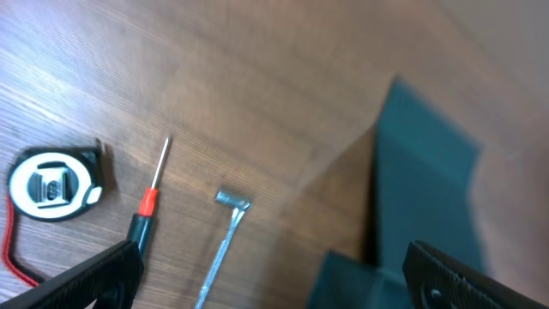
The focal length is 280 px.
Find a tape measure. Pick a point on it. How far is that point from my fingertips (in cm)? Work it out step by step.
Where the fingertips would meet: pixel (272, 254), depth ~ 9.5 cm
Tape measure: pixel (56, 175), depth ~ 19.2 cm
Ahead = object depth - fingertip depth = 19.2 - 9.5 = 9.7 cm
Right of the fingertips ~ -15.2 cm
Down from the fingertips ~ -2.0 cm
Distance = sqrt(ahead**2 + right**2 + down**2) = sqrt(9.7**2 + (-15.2)**2 + (-2.0)**2) = 18.1 cm
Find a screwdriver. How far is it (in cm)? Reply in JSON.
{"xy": [141, 219], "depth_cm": 22.6}
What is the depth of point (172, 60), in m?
0.260
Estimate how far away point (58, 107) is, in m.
0.223
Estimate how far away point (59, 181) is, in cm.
19.3
